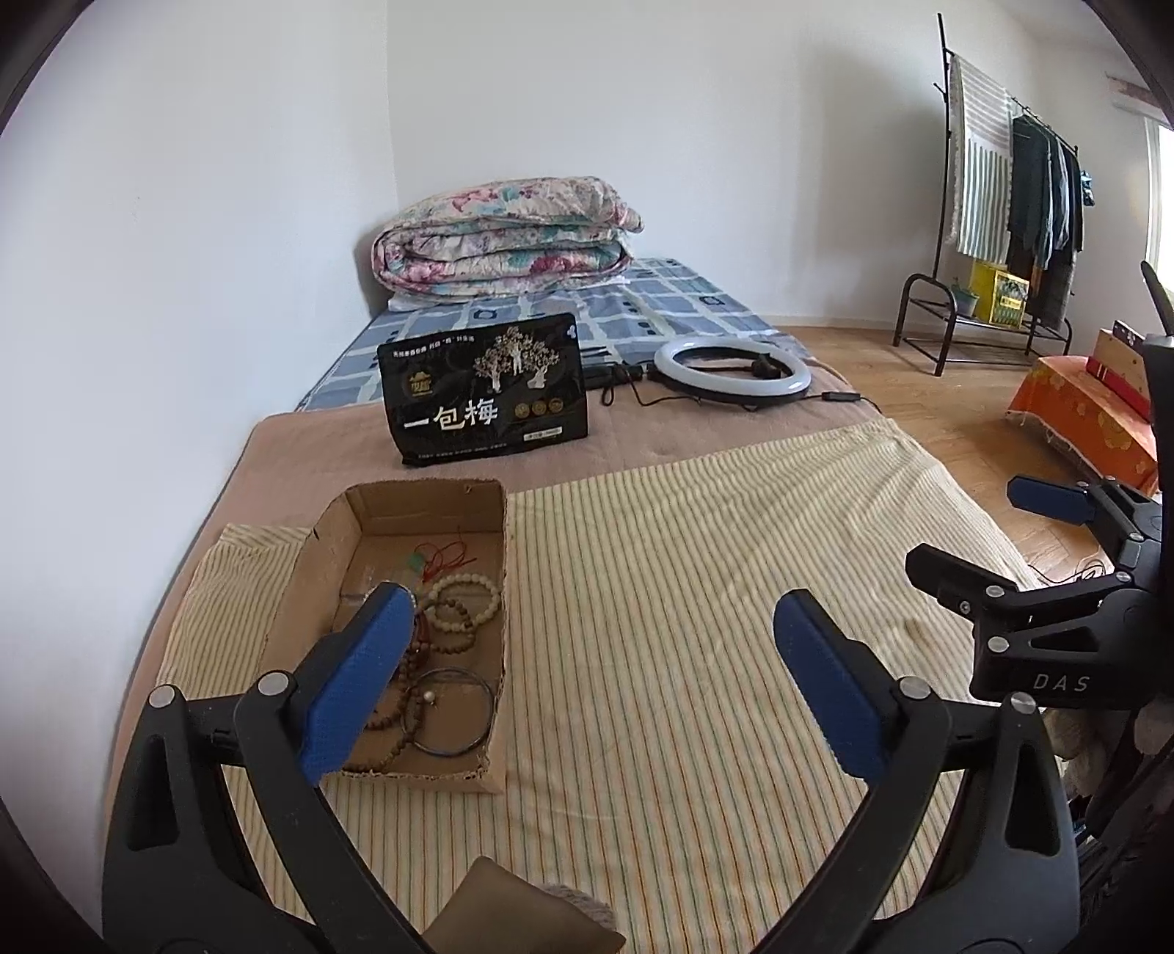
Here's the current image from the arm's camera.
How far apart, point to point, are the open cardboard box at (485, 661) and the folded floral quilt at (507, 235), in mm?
roughly 1098 millimetres
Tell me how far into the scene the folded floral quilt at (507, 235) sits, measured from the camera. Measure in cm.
roughly 109.1 centimetres
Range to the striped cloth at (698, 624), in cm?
roughly 32.9 centimetres
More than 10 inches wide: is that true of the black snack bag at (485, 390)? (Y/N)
N
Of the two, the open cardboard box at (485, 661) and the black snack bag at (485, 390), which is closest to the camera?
the open cardboard box
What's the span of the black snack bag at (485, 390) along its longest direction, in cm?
roughly 23.4 centimetres
